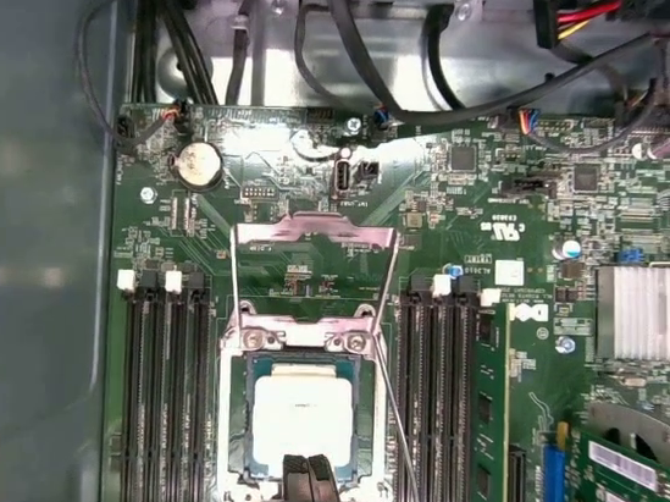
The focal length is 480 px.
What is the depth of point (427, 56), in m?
0.241
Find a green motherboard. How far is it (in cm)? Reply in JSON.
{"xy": [321, 247], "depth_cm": 22.3}
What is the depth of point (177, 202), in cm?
22.5
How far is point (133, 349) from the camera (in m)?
0.217
